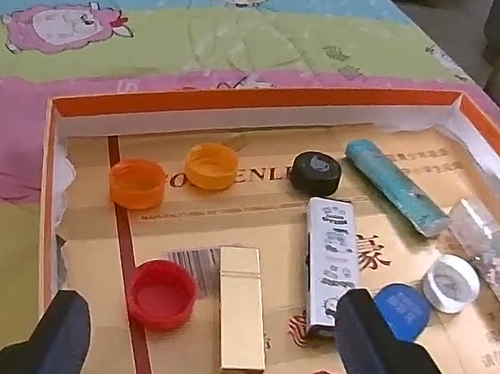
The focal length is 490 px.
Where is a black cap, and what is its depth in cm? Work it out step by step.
Location: (318, 172)
Endpoints: (289, 166), (340, 183)
Span in the image = √((340 - 289)² + (183 - 166)²) = 54 px
Physical span ≈ 3.1 cm
Distance from the camera = focal length × physical span / span in the image = 490 × 3.1 / 54 = 28.1 cm
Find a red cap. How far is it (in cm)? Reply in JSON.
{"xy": [163, 294], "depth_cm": 21.0}
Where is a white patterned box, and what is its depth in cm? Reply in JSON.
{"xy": [330, 262], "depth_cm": 22.4}
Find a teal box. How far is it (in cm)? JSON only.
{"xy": [395, 188], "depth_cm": 27.3}
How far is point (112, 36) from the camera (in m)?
0.403
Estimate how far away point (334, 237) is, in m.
0.235
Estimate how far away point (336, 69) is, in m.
0.400
